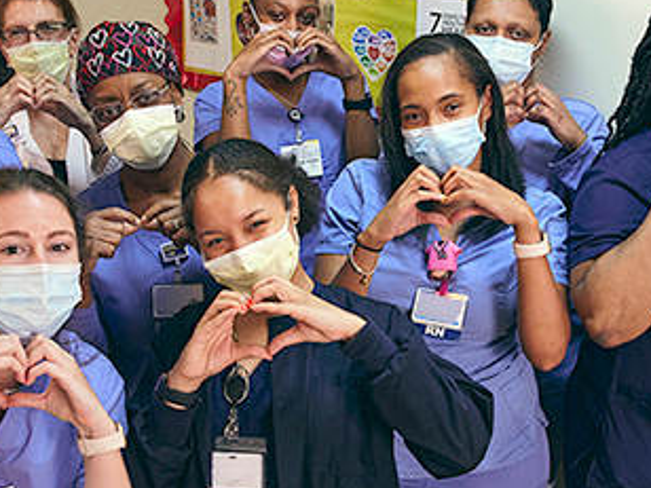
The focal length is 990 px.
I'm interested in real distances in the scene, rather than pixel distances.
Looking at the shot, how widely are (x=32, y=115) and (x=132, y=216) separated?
100 cm

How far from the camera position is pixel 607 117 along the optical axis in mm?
2863

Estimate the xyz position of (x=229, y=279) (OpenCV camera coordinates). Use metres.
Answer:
(-0.18, 0.07, 1.91)

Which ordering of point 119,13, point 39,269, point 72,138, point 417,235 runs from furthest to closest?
point 119,13
point 72,138
point 417,235
point 39,269

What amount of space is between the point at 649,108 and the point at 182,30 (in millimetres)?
2458

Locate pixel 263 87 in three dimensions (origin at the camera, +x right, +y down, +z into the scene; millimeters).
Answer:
(-185, -470, 2998)

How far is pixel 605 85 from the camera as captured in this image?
2.85 metres

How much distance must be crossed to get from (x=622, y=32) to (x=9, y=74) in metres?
1.83

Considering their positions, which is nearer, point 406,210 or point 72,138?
point 406,210

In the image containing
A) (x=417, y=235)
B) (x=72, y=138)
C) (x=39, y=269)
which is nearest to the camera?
(x=39, y=269)

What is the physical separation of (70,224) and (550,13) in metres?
1.55

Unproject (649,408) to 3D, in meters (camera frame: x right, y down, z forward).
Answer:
(0.72, 0.36, 2.14)

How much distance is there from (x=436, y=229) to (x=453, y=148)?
0.18m

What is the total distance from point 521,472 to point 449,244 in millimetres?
543

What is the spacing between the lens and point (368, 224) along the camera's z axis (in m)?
2.28

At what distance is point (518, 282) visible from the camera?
208cm

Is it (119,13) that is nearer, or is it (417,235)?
(417,235)

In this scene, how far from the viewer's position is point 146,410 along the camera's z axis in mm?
1906

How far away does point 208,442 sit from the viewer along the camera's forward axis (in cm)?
186

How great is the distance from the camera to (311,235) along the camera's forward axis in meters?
2.57

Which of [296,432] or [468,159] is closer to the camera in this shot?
[296,432]

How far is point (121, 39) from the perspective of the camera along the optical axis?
8.64ft

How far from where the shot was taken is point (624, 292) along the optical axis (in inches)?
78.6
